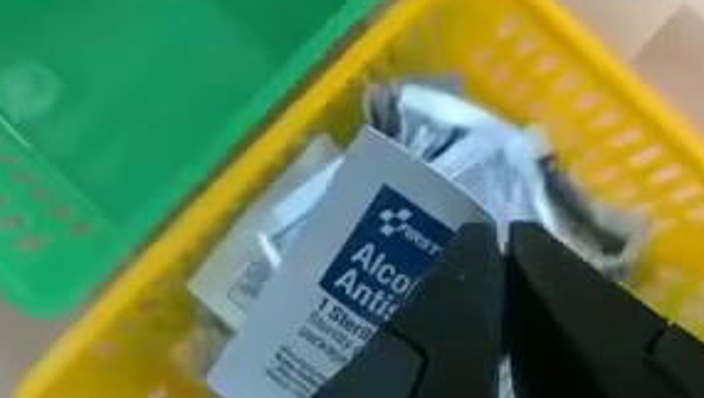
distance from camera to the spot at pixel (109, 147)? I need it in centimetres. 24.6 centimeters
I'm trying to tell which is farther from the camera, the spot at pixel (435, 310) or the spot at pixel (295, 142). the spot at pixel (295, 142)
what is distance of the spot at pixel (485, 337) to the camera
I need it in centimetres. 7.2 centimeters
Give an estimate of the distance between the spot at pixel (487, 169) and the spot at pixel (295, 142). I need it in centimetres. 4.6 centimeters
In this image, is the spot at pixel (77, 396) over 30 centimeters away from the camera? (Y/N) N
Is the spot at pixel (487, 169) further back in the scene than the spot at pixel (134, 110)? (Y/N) N
